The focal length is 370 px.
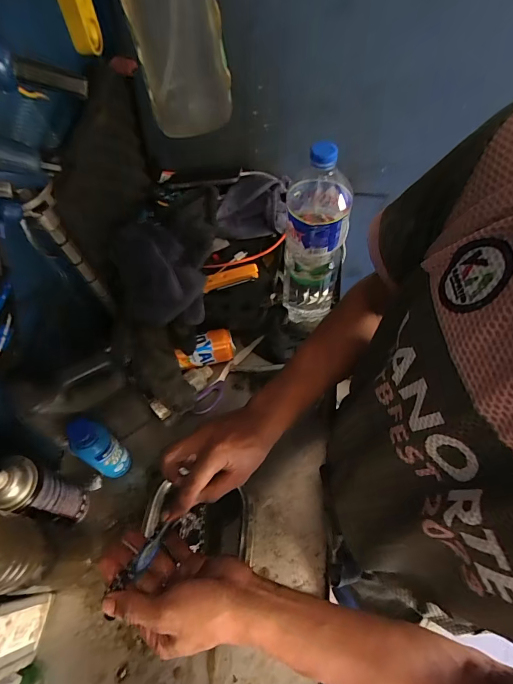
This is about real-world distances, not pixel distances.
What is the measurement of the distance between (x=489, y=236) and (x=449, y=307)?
0.153ft

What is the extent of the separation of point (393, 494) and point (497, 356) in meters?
0.169

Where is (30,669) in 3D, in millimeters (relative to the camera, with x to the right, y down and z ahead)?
(-279, 403, 420)

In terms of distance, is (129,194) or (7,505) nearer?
(7,505)

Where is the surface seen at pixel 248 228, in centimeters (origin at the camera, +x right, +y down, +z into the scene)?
(-1.5, -21.5, 72.8)

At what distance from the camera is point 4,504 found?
1.256 ft

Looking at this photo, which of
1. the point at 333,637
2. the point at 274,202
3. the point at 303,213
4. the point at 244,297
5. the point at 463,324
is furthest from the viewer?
the point at 274,202

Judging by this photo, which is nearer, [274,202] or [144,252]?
[144,252]

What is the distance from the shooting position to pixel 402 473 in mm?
309

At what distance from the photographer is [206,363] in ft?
2.038

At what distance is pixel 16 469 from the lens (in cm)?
40.1

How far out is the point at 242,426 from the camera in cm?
41.3

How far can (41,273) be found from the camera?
54.5 centimetres

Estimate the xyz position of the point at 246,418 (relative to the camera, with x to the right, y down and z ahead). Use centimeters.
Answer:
(-1.2, 9.1, 42.5)

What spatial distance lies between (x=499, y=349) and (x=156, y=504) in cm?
48.4

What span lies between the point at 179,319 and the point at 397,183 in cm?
57.4

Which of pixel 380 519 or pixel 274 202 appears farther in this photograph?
pixel 274 202

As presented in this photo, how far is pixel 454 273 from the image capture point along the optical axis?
251 mm

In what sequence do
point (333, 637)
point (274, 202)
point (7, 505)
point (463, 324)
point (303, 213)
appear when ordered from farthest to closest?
point (274, 202) → point (303, 213) → point (7, 505) → point (333, 637) → point (463, 324)

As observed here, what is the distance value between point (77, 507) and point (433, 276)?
0.520m

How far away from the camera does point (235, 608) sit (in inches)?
11.47

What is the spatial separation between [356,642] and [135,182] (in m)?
0.801

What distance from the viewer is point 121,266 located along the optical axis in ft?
1.816
